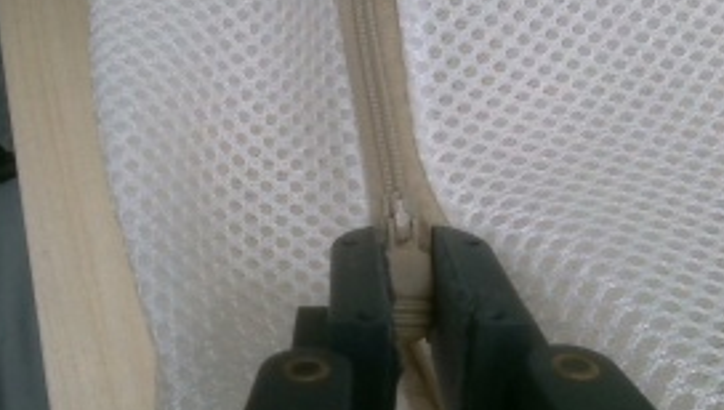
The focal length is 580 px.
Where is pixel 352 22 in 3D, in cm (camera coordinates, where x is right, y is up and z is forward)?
(-0.2, 3.7, 12.0)

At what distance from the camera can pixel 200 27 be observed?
0.142 meters

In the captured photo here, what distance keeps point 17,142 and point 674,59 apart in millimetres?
175

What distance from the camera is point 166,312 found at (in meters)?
0.129

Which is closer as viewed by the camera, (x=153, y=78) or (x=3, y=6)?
(x=153, y=78)

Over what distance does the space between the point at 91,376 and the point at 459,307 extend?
4.17 inches

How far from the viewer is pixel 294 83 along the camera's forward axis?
0.139m

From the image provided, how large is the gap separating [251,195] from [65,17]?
9.1 centimetres

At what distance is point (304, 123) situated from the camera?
0.431 ft

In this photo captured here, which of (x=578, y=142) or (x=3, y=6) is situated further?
(x=3, y=6)

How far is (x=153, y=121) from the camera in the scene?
13.7 centimetres

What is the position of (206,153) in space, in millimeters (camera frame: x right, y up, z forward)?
(-36, 12, 135)

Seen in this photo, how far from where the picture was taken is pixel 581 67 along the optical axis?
14.3cm

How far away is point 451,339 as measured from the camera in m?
0.081

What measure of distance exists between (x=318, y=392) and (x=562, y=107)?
0.105m

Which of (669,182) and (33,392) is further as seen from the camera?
(33,392)

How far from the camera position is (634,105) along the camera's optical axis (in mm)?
142

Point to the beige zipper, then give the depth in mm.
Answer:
[373,62], 117 mm
